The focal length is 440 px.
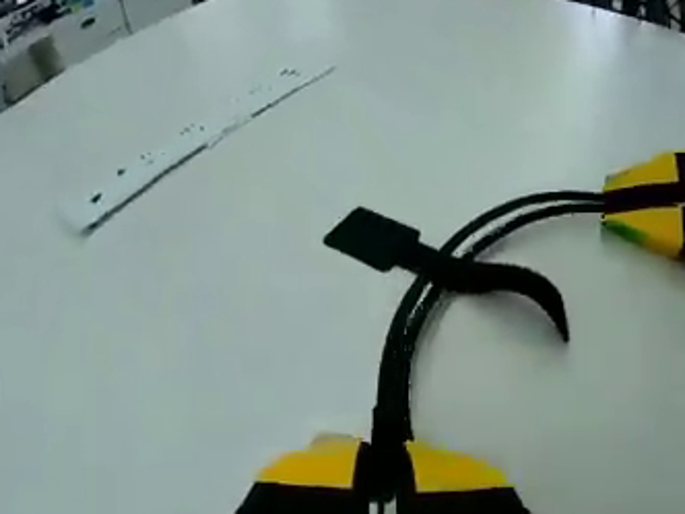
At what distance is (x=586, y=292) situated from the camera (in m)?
0.192

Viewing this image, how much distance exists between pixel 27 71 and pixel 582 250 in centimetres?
254.0

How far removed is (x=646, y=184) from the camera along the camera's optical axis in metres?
0.195

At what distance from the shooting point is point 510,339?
0.601 feet

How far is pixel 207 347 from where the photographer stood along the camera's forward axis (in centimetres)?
20.5

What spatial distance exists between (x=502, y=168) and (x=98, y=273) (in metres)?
0.275

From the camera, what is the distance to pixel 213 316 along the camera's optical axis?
0.218m

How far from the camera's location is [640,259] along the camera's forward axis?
0.654 ft

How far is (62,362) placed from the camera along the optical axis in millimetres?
206

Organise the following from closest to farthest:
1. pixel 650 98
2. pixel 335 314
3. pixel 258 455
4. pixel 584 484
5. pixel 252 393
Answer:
pixel 584 484, pixel 258 455, pixel 252 393, pixel 335 314, pixel 650 98

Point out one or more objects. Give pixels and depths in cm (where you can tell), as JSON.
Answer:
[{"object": "white desk", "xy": [52, 364], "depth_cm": 20.6}, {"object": "black charging cable", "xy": [397, 343]}]

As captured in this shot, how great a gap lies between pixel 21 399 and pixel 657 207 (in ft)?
1.211

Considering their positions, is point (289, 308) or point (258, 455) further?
point (289, 308)

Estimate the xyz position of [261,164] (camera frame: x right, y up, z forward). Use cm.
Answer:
(-6.0, 6.7, 31.0)

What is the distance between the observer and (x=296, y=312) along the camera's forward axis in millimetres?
213

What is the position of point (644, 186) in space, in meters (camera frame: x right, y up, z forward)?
(0.165, 0.037, 0.196)

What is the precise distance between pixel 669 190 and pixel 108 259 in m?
0.344

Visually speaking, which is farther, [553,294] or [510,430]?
[553,294]
